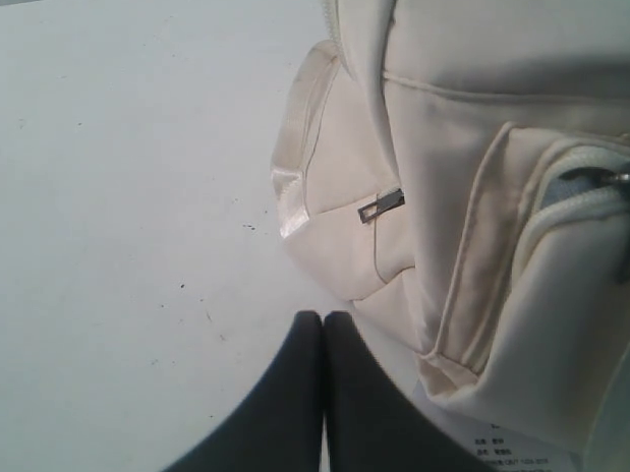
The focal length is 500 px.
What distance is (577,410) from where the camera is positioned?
0.500 ft

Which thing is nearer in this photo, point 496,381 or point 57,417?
point 496,381

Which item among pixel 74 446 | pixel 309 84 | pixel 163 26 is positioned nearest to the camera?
pixel 74 446

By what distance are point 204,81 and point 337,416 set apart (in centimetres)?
41.0

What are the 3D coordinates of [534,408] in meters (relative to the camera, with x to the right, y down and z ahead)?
(0.067, 0.053, 0.157)

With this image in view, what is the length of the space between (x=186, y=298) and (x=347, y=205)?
107 millimetres

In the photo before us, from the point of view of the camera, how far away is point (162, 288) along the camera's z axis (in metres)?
0.291

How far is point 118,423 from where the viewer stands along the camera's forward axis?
240 millimetres

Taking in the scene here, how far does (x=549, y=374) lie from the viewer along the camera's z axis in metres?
0.148

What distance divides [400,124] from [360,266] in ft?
0.318

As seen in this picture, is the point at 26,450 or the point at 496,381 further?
the point at 26,450

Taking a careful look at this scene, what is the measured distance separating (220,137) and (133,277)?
0.449ft

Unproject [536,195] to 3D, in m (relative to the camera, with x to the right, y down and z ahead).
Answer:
(0.059, -0.011, 0.134)

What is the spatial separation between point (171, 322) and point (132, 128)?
195 mm

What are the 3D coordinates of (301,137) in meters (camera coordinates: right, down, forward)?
(-0.008, -0.060, 0.302)

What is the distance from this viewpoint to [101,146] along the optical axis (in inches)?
15.25

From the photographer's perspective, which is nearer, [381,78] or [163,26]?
[381,78]

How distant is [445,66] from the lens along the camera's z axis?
13.0cm

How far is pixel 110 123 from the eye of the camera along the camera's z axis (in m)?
0.407

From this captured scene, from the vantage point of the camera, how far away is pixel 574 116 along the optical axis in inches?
5.10

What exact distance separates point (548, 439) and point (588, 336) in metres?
0.050

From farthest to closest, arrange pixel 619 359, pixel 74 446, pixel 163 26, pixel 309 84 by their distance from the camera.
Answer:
pixel 163 26
pixel 309 84
pixel 74 446
pixel 619 359

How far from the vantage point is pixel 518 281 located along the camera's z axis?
0.463ft
